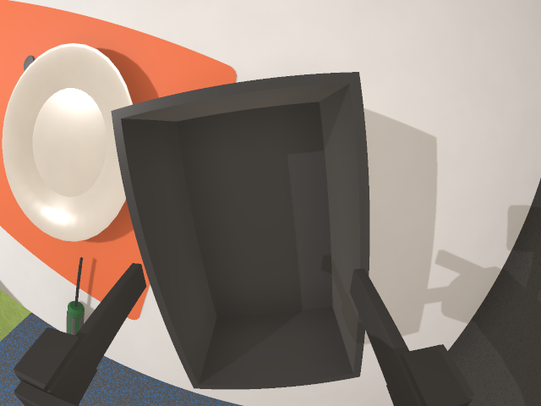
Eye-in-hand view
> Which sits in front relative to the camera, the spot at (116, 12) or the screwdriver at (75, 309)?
the spot at (116, 12)
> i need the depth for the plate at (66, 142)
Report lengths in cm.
20.1 centimeters
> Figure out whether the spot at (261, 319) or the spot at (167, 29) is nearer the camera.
the spot at (167, 29)
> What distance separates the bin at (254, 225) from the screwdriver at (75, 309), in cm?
22.9 centimeters
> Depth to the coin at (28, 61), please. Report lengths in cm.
17.8 centimeters
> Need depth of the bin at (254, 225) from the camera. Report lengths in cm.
22.0 centimeters
